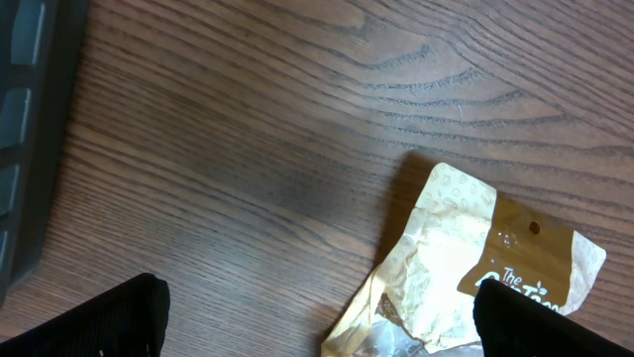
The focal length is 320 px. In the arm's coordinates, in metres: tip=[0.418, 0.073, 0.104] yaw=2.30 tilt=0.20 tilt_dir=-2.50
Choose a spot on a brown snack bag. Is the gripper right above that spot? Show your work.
Brown snack bag: at (476, 238)
Where the gripper would land: (313, 188)
Gap right in the picture ≈ 0.087 m
Gap up in the picture ≈ -0.018 m
Picture right, in the arm's axes = (cos(yaw), sin(yaw)) = (cos(2.30), sin(2.30)) = (-0.666, 0.746)
Picture up, in the arm's axes = (-sin(yaw), cos(yaw)) = (-0.746, -0.666)
Move = gap right × picture right + gap up × picture up = 0.087 × (-0.666, 0.746) + (-0.018) × (-0.746, -0.666) = (-0.045, 0.077) m
Target = tip + move = (0.418, 0.073) + (-0.045, 0.077) = (0.373, 0.150) m
Distance to move = √((-0.045)² + 0.077²) = 0.089 m
Lined up (within 0.02 m)? 0.089 ≥ 0.02, so no
